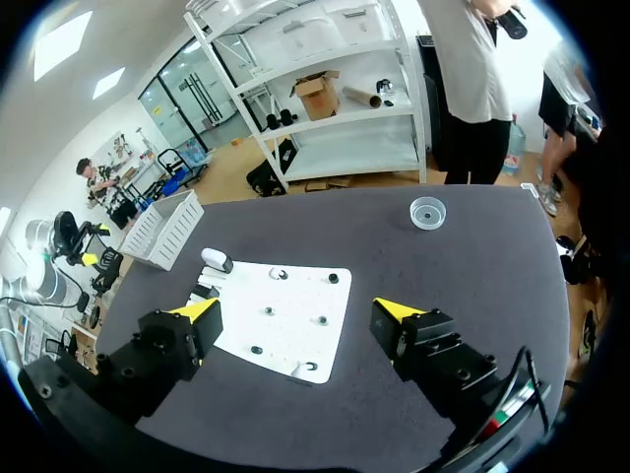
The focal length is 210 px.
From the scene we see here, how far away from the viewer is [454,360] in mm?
47

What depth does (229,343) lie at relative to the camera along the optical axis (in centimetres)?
27.1

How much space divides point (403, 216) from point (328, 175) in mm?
1320

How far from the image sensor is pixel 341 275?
11.20 inches

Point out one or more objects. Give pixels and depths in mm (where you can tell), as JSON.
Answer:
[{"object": "board", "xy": [304, 295], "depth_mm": 285}, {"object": "small clear round dish", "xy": [425, 212]}, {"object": "case", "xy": [216, 260], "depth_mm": 338}]

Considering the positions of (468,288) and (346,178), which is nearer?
(468,288)

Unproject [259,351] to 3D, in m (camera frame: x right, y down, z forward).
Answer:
(-0.059, 0.164, 0.244)

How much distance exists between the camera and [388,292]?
0.811ft

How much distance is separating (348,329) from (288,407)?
0.130 meters

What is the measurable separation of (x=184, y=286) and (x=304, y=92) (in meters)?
1.157

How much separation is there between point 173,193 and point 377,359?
12.038 ft

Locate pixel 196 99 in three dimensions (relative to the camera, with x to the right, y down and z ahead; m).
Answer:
(-1.932, -2.376, 2.860)

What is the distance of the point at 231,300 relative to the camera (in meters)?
0.324

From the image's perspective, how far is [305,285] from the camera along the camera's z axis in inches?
11.62

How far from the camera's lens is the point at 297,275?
12.26 inches

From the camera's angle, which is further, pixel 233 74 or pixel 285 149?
pixel 233 74

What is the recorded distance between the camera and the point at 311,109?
3.771 ft

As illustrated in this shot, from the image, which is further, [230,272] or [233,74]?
[233,74]
